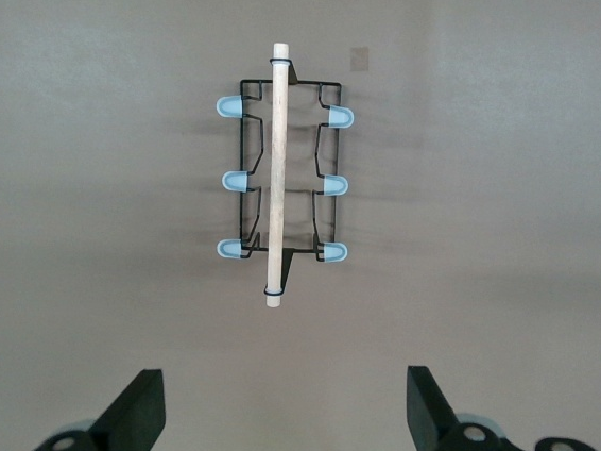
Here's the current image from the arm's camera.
What is the distance between the camera and point (566, 81) in cm?
=> 51.7 centimetres, roughly.
From the viewpoint of this shot, is point (533, 15) under 100 centimetres away? Return a boolean.
=> True
Camera distance of point (307, 107) in cm?
=> That's 53.9 centimetres.
